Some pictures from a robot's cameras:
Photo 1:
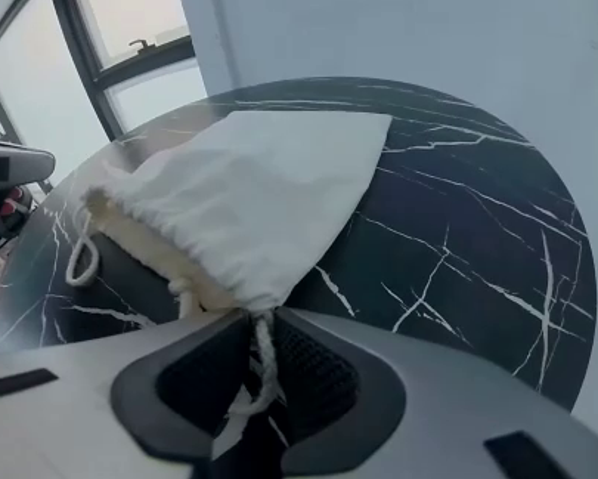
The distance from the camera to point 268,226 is 14.4 cm.
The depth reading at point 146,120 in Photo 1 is 103.5 cm.
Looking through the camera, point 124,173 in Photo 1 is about 25.3 cm away.
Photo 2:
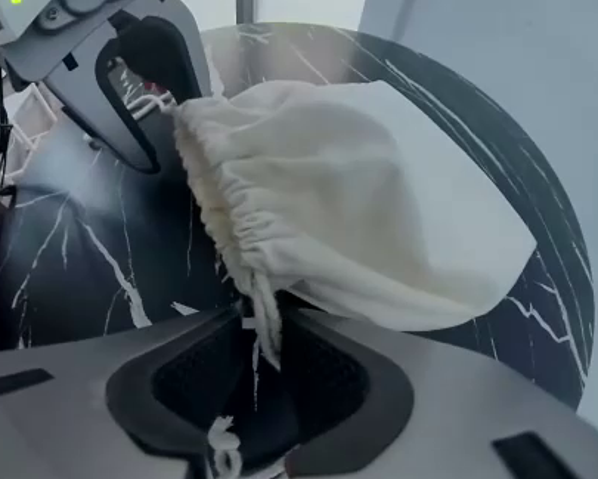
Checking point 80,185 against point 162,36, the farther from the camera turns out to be point 80,185.
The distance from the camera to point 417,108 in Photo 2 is 24.4 cm.
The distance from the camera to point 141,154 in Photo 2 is 11.7 cm.
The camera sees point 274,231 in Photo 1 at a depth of 14.4 cm.
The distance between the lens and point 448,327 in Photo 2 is 15.6 cm.
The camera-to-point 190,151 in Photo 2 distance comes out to 12.1 cm.
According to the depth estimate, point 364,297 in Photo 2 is 13.4 cm from the camera.
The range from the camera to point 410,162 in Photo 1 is 21.0 cm.
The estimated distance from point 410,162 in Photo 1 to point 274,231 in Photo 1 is 16.3 cm.
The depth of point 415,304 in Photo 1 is 12.1 cm.
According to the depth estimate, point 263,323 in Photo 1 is 10.9 cm from the camera.
